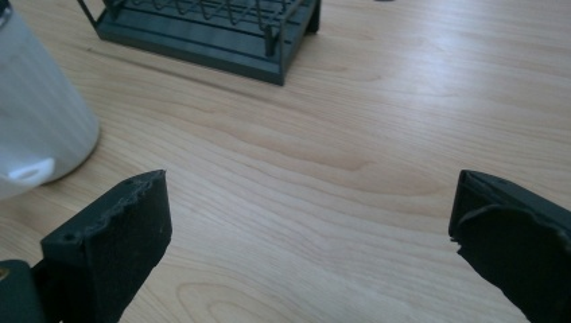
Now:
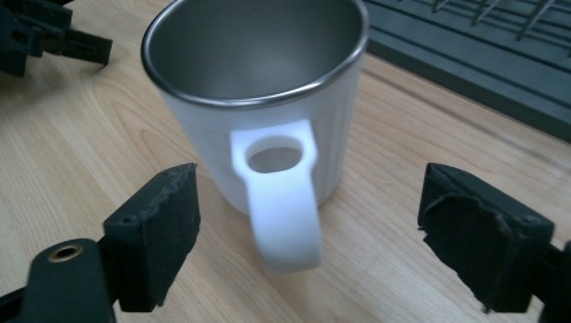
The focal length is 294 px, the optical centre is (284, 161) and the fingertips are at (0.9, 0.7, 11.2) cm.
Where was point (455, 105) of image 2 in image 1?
[199, 74]
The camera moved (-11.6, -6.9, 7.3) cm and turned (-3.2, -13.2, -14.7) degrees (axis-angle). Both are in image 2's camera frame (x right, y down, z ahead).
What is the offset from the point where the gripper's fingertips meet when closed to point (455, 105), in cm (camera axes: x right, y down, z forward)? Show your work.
In image 1: (199, 74)
Lens distortion: small
Without the rotation = (199, 74) rotated by (3.2, 13.2, 14.7) degrees = (294, 49)
Disparity in x = 294 - 455 = -161 px
Pixels from centre = 294 - 284 = 10 px
Depth = (focal length * move right - pixels from centre * move ahead) / disparity = (294 * (-11.6) - 10 * 7.3) / (-161) = (-3410.4 - 73) / (-161) = -3483.4 / (-161) = 21.6 cm
Right of the camera = (x - centre x) * depth / focal length = (455 - 284) * 21.6 / 294 = 12.6 cm
Down from the camera = (y - centre y) * depth / focal length = (105 - 161) * 21.6 / 294 = -4.1 cm
Offset = (right, down, depth) - fingertips = (12.6, -4.1, 21.6) - (0.9, 0.7, 11.2) = (11.7, -4.8, 10.4) cm
Would closing now pinch that exact spot? no
